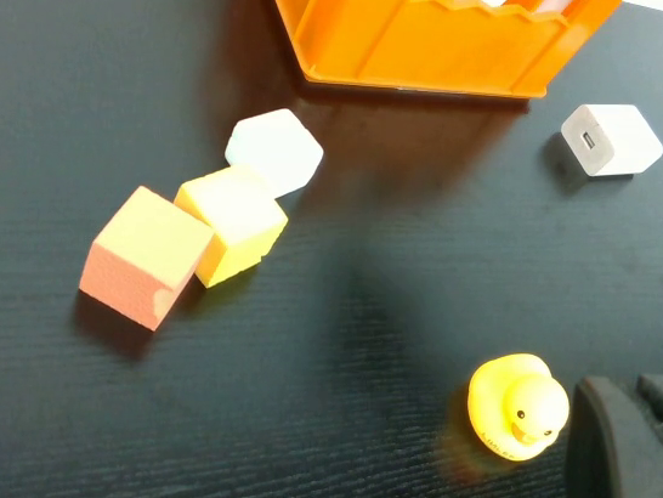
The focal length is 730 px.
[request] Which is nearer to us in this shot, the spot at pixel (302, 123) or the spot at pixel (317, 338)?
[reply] The spot at pixel (317, 338).
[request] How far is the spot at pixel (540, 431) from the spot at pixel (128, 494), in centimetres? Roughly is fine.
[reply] 18cm.
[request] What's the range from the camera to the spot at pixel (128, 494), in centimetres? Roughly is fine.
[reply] 28cm.
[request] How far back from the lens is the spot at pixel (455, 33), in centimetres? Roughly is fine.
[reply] 46cm.
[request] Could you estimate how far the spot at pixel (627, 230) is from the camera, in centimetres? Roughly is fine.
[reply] 51cm.
